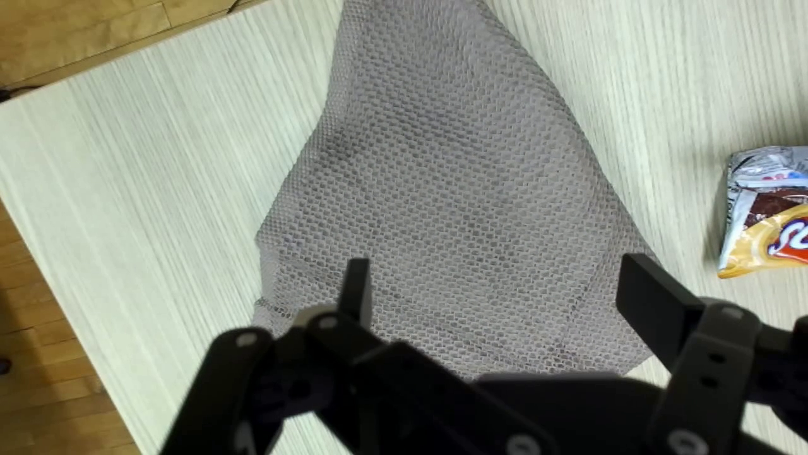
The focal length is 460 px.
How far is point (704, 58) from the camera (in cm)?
28.7
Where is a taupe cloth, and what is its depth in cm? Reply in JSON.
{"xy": [447, 185], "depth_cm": 31.4}
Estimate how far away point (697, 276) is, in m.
0.325
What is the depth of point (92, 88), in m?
0.331
